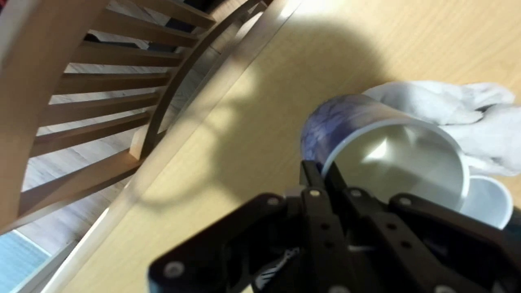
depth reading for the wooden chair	26.4 cm
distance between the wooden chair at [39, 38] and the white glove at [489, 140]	44.3 cm
